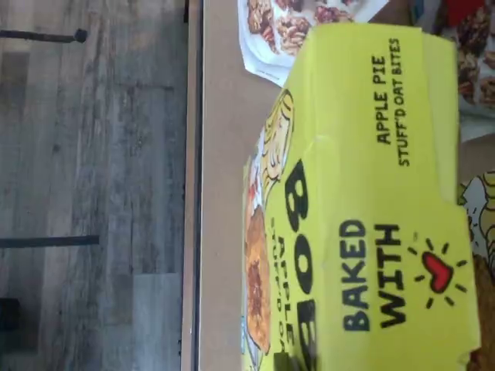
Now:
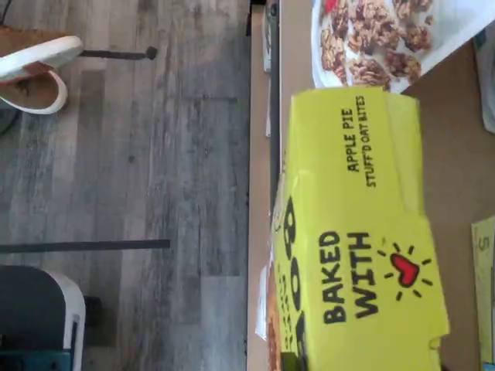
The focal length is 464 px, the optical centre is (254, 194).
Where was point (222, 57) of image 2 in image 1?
[158, 43]
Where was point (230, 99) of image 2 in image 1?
[166, 87]
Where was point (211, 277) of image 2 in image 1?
[144, 274]
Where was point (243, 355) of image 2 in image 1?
[177, 356]
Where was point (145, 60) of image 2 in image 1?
[74, 43]
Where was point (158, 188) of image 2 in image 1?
[87, 181]
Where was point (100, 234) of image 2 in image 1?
[20, 230]
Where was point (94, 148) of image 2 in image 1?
[15, 135]
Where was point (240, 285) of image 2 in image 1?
[176, 282]
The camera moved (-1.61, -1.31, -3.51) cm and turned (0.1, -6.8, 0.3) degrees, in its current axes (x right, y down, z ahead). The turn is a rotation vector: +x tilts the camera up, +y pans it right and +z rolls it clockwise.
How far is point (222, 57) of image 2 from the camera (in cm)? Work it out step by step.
In image 1: (158, 43)
Lens distortion: small
Without the rotation = (158, 43) rotated by (-0.1, 6.8, -0.3) degrees = (214, 47)
Shift in y = 47 - 57 = -10 px
Pixels from centre = 47 - 194 = -147 px
Depth = (focal length * move down - pixels from centre * move ahead) / shift = (464 * (-1.31) - (-147) * (-3.51)) / (-10) = (-607.84 - 515.97) / (-10) = -1123.81 / (-10) = 112.4 cm
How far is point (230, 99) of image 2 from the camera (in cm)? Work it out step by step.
In image 1: (166, 87)
Lens distortion: small
Without the rotation = (166, 87) rotated by (-0.1, 6.8, -0.3) degrees = (222, 90)
Shift in y = 90 - 99 = -9 px, too small to triangulate
Estimated depth ≈ 111.5 cm
